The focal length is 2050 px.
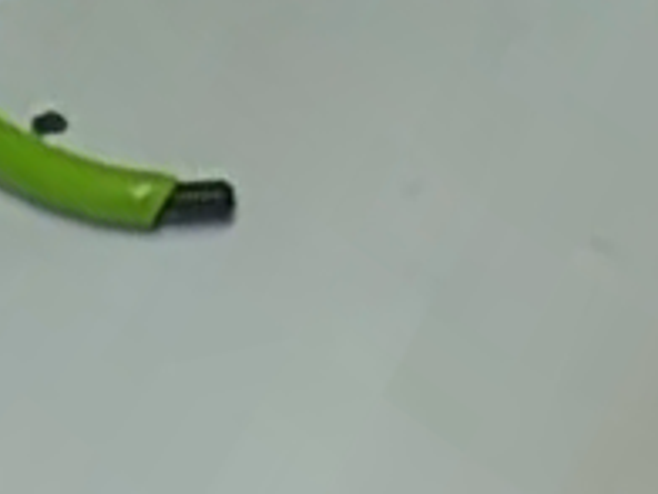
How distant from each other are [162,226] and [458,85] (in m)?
0.059

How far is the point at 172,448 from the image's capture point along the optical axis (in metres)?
0.308

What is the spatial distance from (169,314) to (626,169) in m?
0.082

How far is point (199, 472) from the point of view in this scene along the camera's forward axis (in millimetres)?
306

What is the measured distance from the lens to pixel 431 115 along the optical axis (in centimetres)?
34.8

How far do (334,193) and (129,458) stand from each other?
59 millimetres

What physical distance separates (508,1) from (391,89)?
0.033 m

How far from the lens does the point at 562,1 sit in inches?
14.48

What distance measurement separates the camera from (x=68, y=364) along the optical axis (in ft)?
1.029

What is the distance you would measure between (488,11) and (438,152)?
35mm

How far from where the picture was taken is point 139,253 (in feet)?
1.072

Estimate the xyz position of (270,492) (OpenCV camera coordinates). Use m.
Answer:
(-0.009, 0.037, 0.305)

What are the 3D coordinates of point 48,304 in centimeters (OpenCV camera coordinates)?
(-4.4, 0.9, 32.1)

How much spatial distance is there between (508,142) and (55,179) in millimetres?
76

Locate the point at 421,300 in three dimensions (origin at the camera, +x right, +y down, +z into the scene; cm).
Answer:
(1.5, 0.9, 32.7)

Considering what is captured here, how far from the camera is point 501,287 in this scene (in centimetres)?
32.9

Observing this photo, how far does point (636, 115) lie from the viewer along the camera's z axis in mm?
354

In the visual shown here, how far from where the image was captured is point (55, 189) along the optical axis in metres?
0.330
